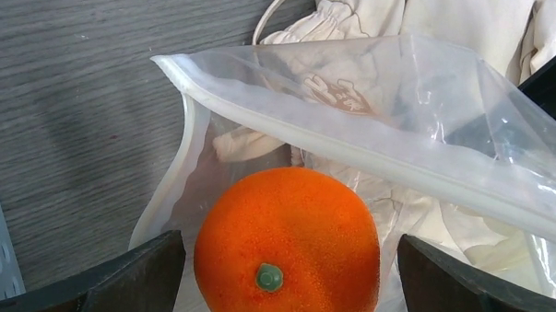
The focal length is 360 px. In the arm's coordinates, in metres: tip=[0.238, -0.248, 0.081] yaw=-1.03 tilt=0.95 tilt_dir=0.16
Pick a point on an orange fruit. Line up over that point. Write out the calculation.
Orange fruit: at (288, 244)
Going straight down, the gripper lands at: (290, 240)
Error right in the image ≈ -0.014 m
Error up in the image ≈ 0.002 m
Image right, in the arm's axes = (cos(yaw), sin(yaw)) = (cos(-1.03), sin(-1.03)) = (0.515, -0.857)
Image up, in the arm's axes = (-sin(yaw), cos(yaw)) = (0.857, 0.515)
Move = error right · image right + error up · image up = -0.014 · (0.515, -0.857) + 0.002 · (0.857, 0.515) = (-0.005, 0.013) m
New position = tip + move = (0.238, -0.248) + (-0.005, 0.013) = (0.233, -0.235) m
Length of the move = √((-0.005)² + 0.013²) = 0.014 m
Lined up before the move (within 0.02 m)? 0.014 < 0.02, so yes
